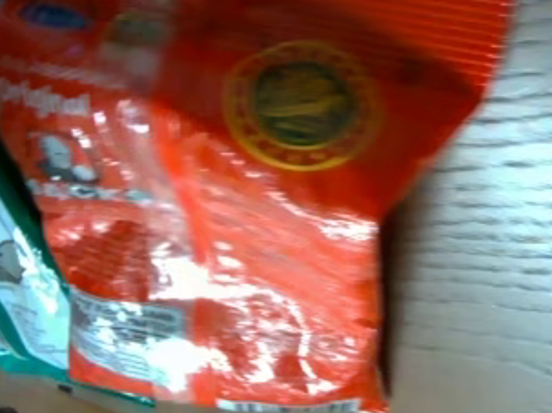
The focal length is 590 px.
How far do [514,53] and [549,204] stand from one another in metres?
0.036

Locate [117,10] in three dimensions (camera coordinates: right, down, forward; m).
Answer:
(-0.035, -0.043, 0.134)

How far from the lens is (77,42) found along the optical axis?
133 mm

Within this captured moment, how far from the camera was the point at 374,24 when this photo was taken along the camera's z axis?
0.403 ft

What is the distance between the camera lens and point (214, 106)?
0.403ft

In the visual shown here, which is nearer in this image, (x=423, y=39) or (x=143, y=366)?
(x=423, y=39)

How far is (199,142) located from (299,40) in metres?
0.030

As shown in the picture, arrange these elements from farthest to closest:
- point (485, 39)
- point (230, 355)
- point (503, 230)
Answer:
point (230, 355) → point (503, 230) → point (485, 39)

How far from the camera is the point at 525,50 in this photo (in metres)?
0.114

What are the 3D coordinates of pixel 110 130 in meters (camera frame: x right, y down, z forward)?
(-0.036, -0.017, 0.133)

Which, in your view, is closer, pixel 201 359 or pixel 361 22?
pixel 361 22

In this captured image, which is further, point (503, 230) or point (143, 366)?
point (143, 366)

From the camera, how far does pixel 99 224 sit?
0.510 ft

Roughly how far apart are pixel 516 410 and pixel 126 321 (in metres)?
0.119

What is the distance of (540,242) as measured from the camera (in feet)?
0.444

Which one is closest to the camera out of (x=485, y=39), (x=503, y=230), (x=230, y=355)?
(x=485, y=39)

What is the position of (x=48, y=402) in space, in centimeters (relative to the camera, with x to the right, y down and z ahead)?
(-15.1, 13.2, 39.7)

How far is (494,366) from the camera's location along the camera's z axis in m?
0.165

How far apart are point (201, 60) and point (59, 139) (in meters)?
0.041

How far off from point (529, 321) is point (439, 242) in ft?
0.103

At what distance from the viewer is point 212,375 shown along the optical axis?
17.4 cm

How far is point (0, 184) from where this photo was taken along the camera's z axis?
0.770 feet

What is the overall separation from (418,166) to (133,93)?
0.199ft
